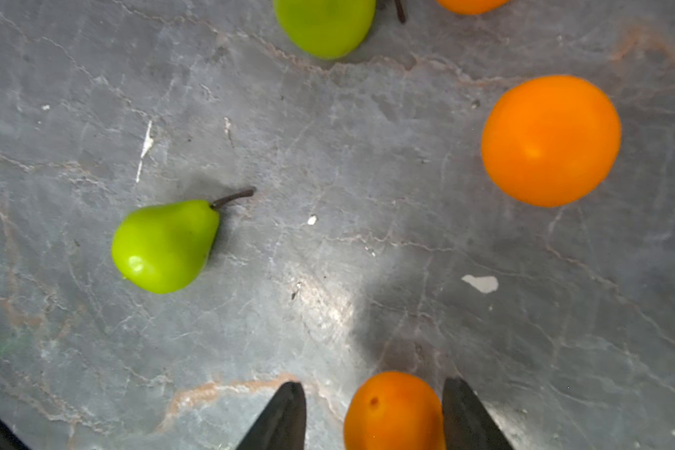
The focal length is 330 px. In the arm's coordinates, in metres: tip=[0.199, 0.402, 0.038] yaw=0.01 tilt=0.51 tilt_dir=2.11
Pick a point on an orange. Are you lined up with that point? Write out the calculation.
Orange: at (393, 436)
Going straight down, the gripper lands at: (368, 396)
Gap right in the image ≈ 0.008 m
Gap up in the image ≈ -0.007 m
Image right, in the arm's axes = (cos(yaw), sin(yaw)) = (cos(0.01), sin(0.01)) = (1.000, 0.010)
Image up, in the arm's axes = (-sin(yaw), cos(yaw)) = (-0.010, 1.000)
Move = gap right × image right + gap up × image up = 0.008 × (1.000, 0.010) + (-0.007) × (-0.010, 1.000) = (0.008, -0.007) m
New position = tip + move = (0.199, 0.402) + (0.008, -0.007) = (0.207, 0.395) m
Distance to move = √(0.008² + (-0.007)²) = 0.011 m
Lined up (within 0.02 m)? 0.011 < 0.02, so yes
